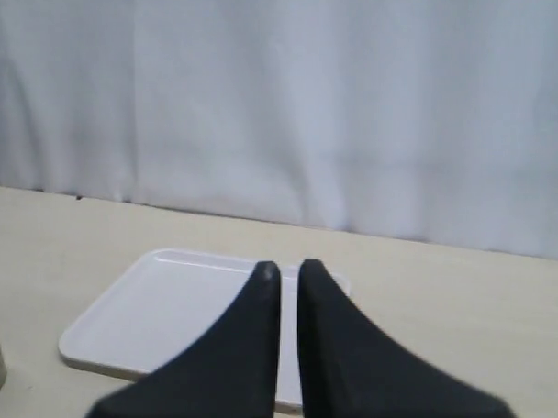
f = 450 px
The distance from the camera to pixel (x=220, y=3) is 575 mm.
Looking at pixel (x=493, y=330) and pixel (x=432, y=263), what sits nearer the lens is pixel (x=493, y=330).
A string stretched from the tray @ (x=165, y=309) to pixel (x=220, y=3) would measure 387 mm.
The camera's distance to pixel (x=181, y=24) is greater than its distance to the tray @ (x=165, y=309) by 88 mm.
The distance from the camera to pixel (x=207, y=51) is 610 mm.
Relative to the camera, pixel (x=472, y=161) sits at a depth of 593 mm.
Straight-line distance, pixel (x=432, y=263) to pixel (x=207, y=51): 418 mm.
